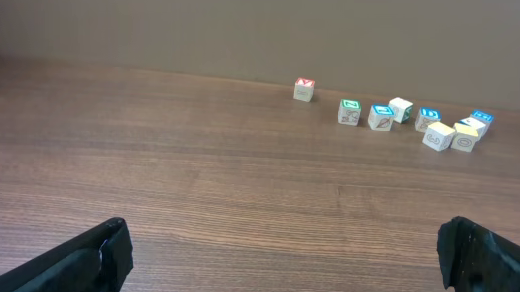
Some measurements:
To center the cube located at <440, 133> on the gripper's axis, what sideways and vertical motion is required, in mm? Right: 218mm and down: 154mm.
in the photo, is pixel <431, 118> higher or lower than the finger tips Higher.
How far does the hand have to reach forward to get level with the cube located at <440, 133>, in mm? 347mm.
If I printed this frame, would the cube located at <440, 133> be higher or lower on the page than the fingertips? Higher.
